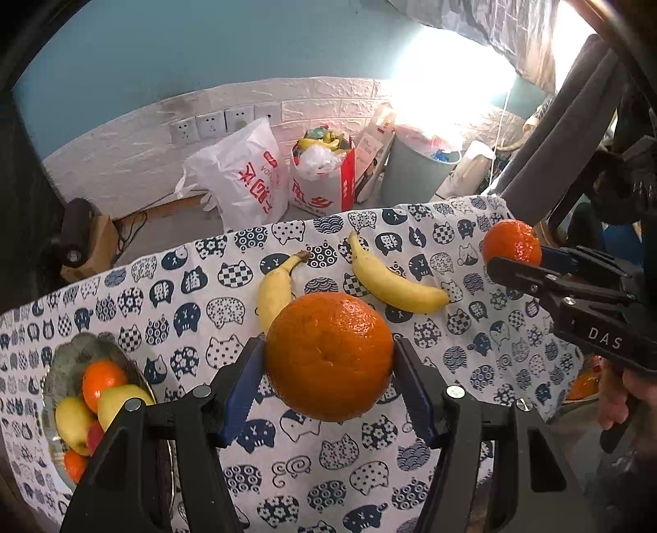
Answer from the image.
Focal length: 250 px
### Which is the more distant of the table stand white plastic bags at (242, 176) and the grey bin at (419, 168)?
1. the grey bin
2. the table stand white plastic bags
1. the grey bin

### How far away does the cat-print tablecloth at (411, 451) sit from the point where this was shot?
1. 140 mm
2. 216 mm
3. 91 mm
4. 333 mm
2. 216 mm

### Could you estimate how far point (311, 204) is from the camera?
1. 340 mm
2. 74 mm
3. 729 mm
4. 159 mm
3. 729 mm

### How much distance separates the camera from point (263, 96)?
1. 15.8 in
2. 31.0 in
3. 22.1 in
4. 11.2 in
3. 22.1 in

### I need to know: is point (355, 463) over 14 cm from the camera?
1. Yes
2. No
1. Yes

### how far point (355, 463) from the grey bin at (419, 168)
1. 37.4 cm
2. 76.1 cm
2. 76.1 cm

